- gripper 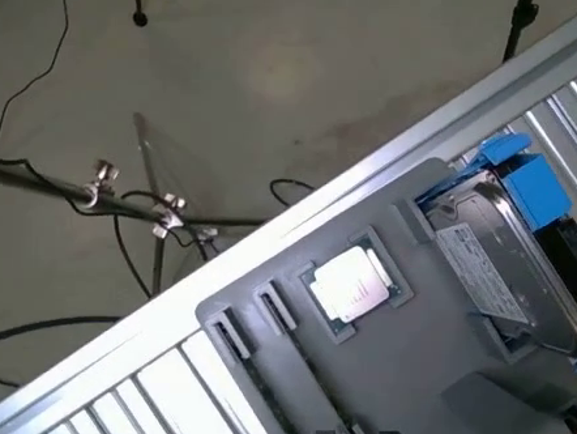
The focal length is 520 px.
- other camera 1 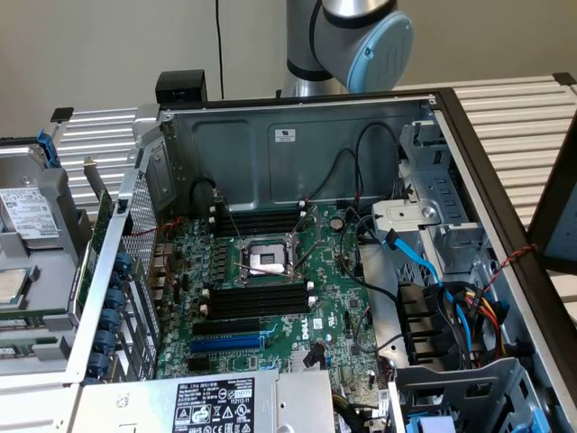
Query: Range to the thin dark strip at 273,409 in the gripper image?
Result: Roughly 1.1 feet.
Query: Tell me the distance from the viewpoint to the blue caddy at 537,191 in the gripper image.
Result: 0.7 feet.
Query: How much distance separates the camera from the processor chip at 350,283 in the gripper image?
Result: Its depth is about 1.1 feet.
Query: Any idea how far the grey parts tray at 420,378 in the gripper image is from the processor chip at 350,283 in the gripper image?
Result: That's roughly 0.3 feet.
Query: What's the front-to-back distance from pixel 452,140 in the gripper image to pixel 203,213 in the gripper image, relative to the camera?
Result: Around 2.9 feet, I think.
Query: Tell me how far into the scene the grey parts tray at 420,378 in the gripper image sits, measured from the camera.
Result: 1.1 feet or so.
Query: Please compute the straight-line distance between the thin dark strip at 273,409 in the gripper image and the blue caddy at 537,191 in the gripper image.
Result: Straight line: 0.7 feet.
